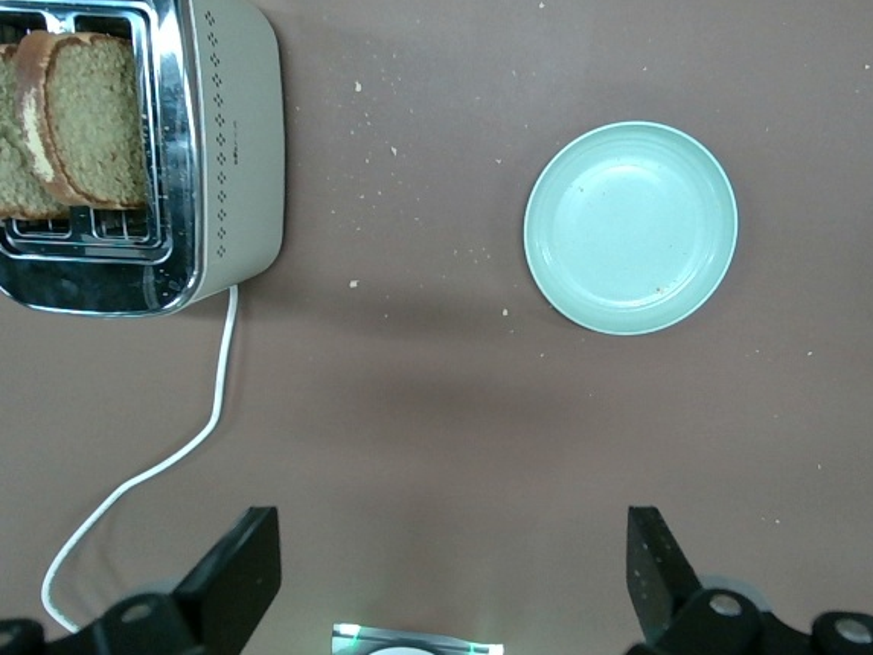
1. How far would the fingers have to move in a straight line to touch the toaster?
32.2 cm
2. I need to line up with the bread slice at (x=79, y=115). How far sideways?
Left by 23.7 cm
3. How far ahead of the fingertips is the bread slice at (x=79, y=115), measured along the gripper's pointing direction?
20.0 cm
4. In the picture from the camera on the wrist, what's the up/down difference between the bread slice at (x=79, y=115) and the gripper's direction line?
Up by 15.4 cm
